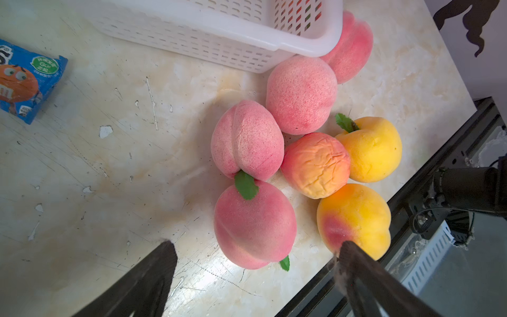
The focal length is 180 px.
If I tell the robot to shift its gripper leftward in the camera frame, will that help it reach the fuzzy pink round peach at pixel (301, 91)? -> no
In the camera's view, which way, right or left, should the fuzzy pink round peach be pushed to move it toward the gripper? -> left
